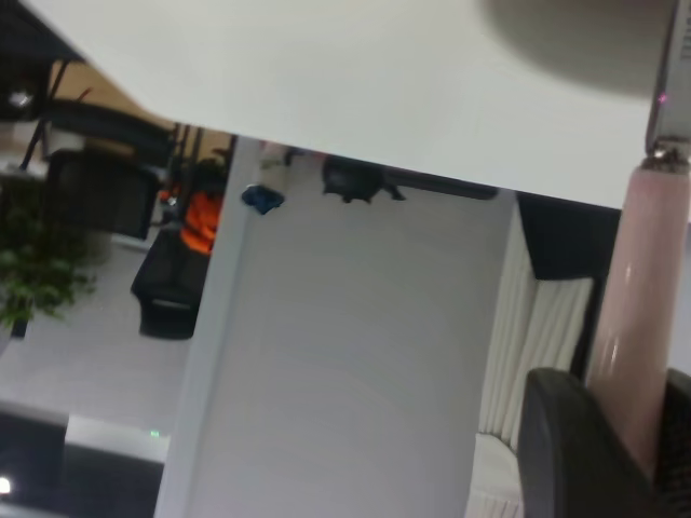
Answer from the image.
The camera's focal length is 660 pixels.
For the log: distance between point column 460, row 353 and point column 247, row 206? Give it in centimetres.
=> About 62.8 cm
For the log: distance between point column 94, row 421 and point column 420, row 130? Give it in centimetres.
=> About 558.3 cm
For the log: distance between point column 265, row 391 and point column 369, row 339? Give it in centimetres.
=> About 28.6 cm
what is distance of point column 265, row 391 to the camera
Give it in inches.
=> About 63.3 in
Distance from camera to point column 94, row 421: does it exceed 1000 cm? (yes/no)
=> No
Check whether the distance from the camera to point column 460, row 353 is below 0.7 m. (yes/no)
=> No
